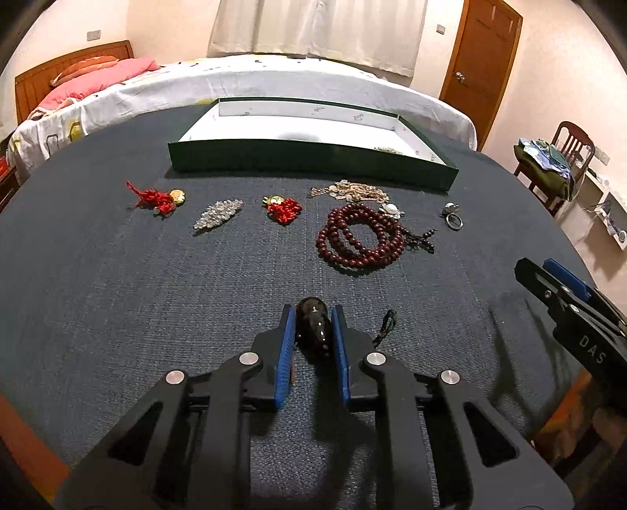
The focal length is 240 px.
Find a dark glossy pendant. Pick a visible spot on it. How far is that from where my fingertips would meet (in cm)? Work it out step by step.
Where the fingertips would meet: at (313, 316), depth ~ 13.1 cm
Dark glossy pendant: at (314, 332), depth ~ 11.2 cm
Ahead = object depth - fingertip depth = 11.2 - 13.1 = -1.9 cm
Right of the fingertips ~ 0.1 cm
Down from the fingertips ~ 0.3 cm
Straight-line distance = sqrt(ahead**2 + right**2 + down**2) = sqrt((-1.9)**2 + 0.1**2 + 0.3**2) = 1.9 cm
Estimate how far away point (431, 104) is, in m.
0.566
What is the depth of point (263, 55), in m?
1.327
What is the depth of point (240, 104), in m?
0.345
